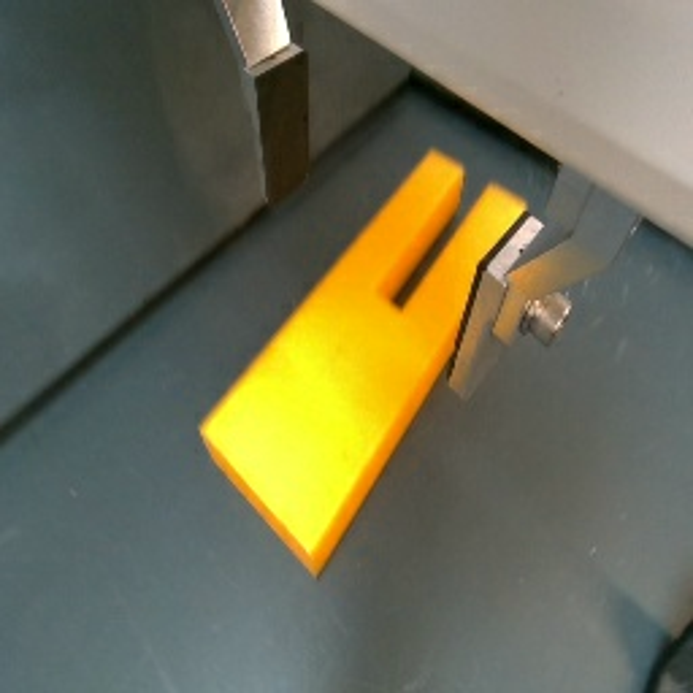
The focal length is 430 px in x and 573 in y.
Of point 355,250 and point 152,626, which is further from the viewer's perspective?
point 355,250

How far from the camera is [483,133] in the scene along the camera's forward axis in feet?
0.822

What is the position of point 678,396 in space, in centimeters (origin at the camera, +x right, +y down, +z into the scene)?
(13.8, 1.4, 17.1)

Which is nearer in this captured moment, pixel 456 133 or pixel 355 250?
pixel 355 250

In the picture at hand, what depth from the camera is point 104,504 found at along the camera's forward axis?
0.155 metres

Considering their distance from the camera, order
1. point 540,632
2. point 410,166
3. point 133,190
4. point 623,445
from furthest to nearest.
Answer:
1. point 410,166
2. point 133,190
3. point 623,445
4. point 540,632

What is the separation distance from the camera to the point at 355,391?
0.152 m

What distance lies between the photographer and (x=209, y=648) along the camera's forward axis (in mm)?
134

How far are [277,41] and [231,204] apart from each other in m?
0.081

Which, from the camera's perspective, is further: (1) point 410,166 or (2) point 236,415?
(1) point 410,166

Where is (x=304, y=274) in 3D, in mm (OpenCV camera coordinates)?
(-16, -27, 204)

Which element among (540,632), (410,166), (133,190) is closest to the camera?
(540,632)

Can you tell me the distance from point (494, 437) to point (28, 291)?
187 mm

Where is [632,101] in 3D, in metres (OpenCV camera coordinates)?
(0.039, -0.025, 0.055)

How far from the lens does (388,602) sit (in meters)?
0.139

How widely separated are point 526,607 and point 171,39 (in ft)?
0.729

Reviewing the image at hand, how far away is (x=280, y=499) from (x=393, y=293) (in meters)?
0.088

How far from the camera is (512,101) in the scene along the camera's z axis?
67 millimetres

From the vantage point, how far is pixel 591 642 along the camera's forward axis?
0.434ft

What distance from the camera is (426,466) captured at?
160 mm

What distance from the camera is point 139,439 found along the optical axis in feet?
0.547

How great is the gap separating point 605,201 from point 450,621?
0.339 feet

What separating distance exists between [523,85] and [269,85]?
0.313ft
